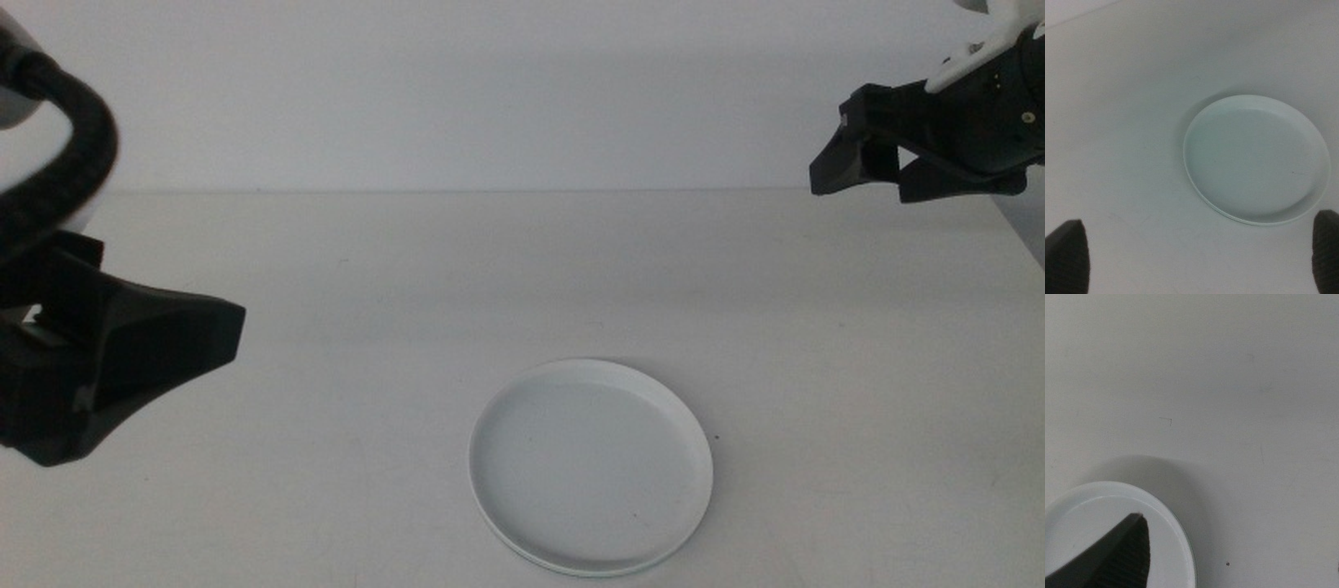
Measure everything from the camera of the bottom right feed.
Determine if the bowl at x=1070, y=531 is positioned left of the end effector. True or false?
Answer: true
Would the hand remain short of the bowl at x=1070, y=531 following a 10 centimetres forward move along its axis? True or false?
Answer: true
